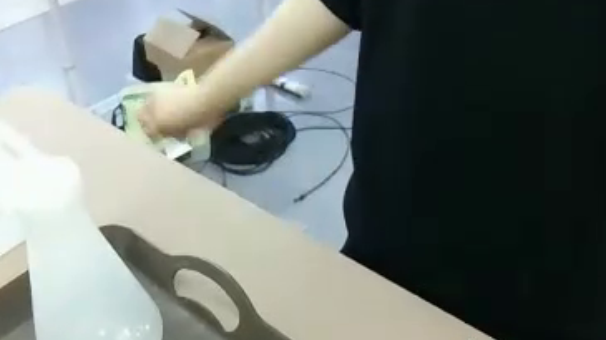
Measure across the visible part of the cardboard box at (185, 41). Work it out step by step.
Actual span ≈ 27.7 cm
Opposite edges: (157, 67), (208, 21)
Apparent span = √((208 − 157)² + (67 − 21)²) = 69 px
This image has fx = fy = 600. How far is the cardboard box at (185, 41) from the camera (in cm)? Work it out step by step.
Distance from the camera = focal length × actual span / apparent span = 600 × 27.7 / 69 = 240.9 cm
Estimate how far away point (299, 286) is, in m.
0.524
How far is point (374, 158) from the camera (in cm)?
54.2
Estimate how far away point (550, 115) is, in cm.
39.9
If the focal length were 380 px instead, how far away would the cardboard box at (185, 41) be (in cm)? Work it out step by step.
Distance from the camera = focal length × actual span / apparent span = 380 × 27.7 / 69 = 152.6 cm
